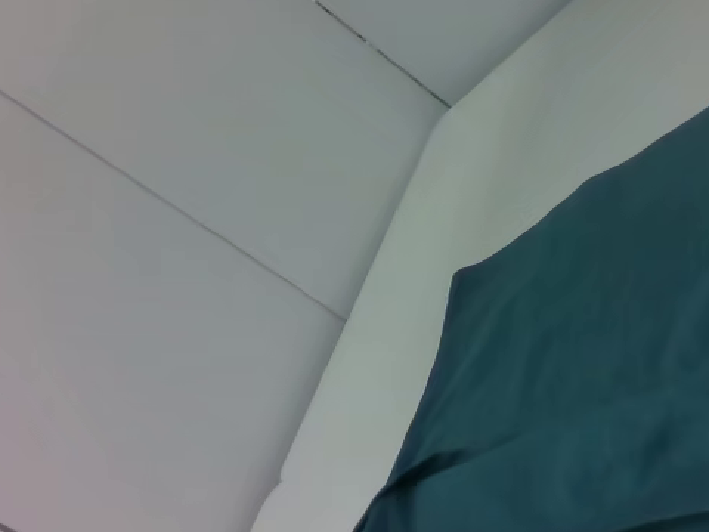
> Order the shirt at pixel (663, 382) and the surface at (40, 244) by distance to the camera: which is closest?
the shirt at pixel (663, 382)
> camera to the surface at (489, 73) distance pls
approx. 117.1 cm
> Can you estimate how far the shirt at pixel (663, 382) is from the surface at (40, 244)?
approx. 68.1 cm
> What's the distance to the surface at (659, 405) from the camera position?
approx. 47.3 cm
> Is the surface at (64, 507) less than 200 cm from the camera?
yep
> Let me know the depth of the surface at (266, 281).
approx. 104.2 cm
